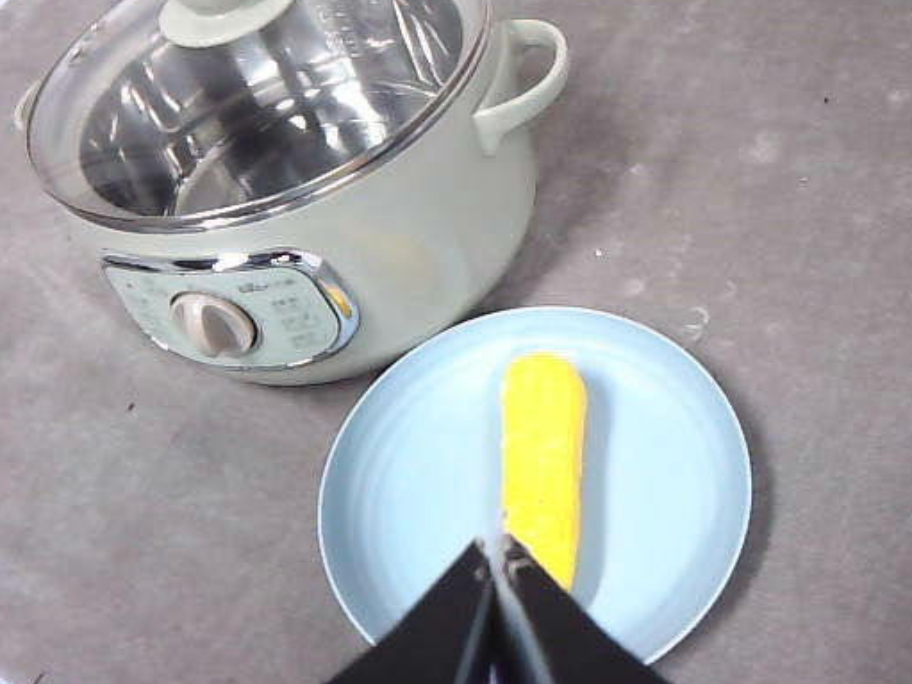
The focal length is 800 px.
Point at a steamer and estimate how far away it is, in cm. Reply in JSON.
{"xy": [445, 211], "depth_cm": 37.9}
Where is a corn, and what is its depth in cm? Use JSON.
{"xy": [543, 443], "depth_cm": 36.2}
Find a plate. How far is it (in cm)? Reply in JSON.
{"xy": [677, 458], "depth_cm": 38.0}
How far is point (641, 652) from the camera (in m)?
0.325
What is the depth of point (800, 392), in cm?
39.2
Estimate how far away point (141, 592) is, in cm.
40.5
